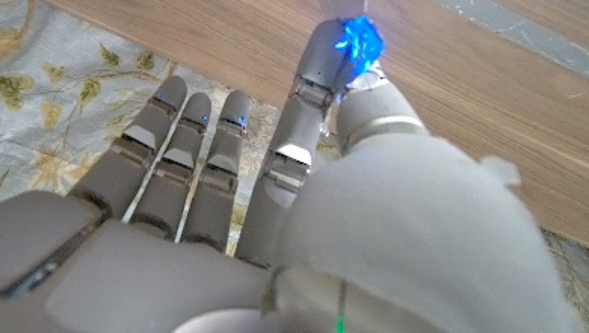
hey which is further back, pixel (523, 93) or pixel (265, 120)
Answer in a sentence.
That would be pixel (265, 120).
hey which is further back, pixel (479, 37) or pixel (124, 8)
Answer in a sentence.
That would be pixel (124, 8).
What's the z-distance of pixel (127, 26) from the camera (m)? Answer in a sentence.
I'd say 0.399 m.
If you stretched a string from pixel (523, 93) straight to pixel (132, 100), how long would it be (m)? Tell me briefly.
Just about 0.424 m.
Quick check: how far is pixel (124, 8) from pixel (265, 120) (m)? Tell me briefly.
roughly 0.224 m
From the camera, how far is pixel (132, 100) (m)? Tell me briefly.
0.416 m from the camera.
Distance from pixel (479, 37) to pixel (165, 73) (m)? Tell me briefly.
Best guess: 0.354 m.
